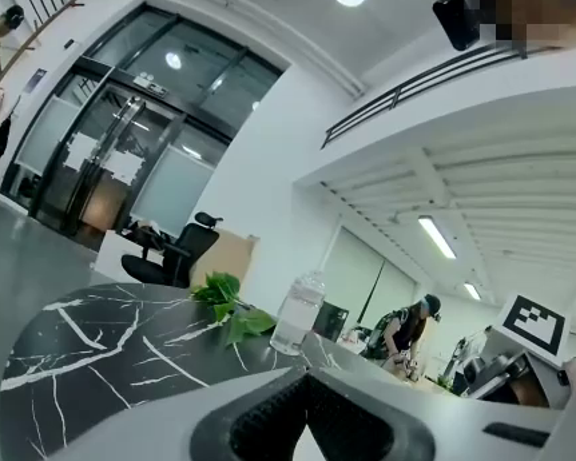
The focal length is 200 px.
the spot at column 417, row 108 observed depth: 1550mm
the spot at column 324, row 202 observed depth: 3725mm
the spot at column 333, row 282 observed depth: 3971mm
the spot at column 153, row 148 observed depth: 2930mm
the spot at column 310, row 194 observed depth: 3619mm
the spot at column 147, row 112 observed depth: 2876mm
